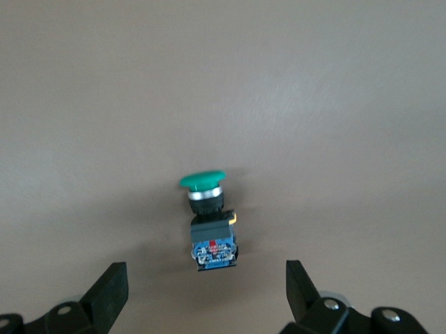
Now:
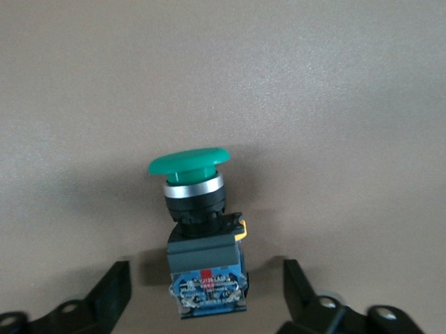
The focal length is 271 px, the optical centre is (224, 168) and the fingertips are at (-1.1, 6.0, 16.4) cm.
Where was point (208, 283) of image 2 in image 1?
[213, 249]
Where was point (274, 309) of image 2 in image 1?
[255, 269]
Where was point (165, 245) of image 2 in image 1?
[189, 227]
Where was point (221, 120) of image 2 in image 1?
[222, 153]
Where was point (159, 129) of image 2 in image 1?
[183, 159]
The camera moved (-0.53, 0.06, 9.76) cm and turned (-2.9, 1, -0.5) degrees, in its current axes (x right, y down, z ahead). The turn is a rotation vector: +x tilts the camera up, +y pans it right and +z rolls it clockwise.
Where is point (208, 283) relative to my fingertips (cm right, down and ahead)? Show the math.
In image 1: (213, 249)
Lens distortion: small
With the camera's turn undone = (213, 249) rotated by (2.9, -1, 0.5) degrees = (208, 234)
Parallax in y = 234 - 283 = -49 px
Pixels from centre = 234 - 168 = 66 px
Depth = (focal length × move down - pixels from centre × move ahead) / parallax = (271 × 0.06 - 66 × 9.76) / (-49) = (16.26 - 644.16) / (-49) = -627.9 / (-49) = 12.8 cm
Right of the camera = (x - centre x) × depth / focal length = (208 - 224) × 12.8 / 271 = -0.8 cm
Down from the camera = (y - centre y) × depth / focal length = (283 - 168) × 12.8 / 271 = 5.4 cm
Offset = (right, down, depth) - fingertips = (-0.8, 5.4, 12.8) - (-1.1, 6.0, 16.4) = (0.3, -0.6, -3.6) cm
If I closed now, would that point be between the fingertips? maybe
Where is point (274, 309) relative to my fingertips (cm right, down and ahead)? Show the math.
In image 1: (255, 269)
Lens distortion: small
With the camera's turn undone = (255, 269) rotated by (2.9, -1, 0.5) degrees = (249, 254)
Parallax in y = 254 - 309 = -55 px
Pixels from centre = 254 - 168 = 86 px
Depth = (focal length × move down - pixels from centre × move ahead) / parallax = (271 × 0.06 - 86 × 9.76) / (-55) = (16.26 - 839.36) / (-55) = -823.1 / (-55) = 15.0 cm
Right of the camera = (x - centre x) × depth / focal length = (274 - 224) × 15.0 / 271 = 2.8 cm
Down from the camera = (y - centre y) × depth / focal length = (309 - 168) × 15.0 / 271 = 7.8 cm
Offset = (right, down, depth) - fingertips = (2.8, 7.8, 15.0) - (-1.1, 6.0, 16.4) = (3.9, 1.8, -1.4) cm
If I closed now, would that point be between the fingertips? no
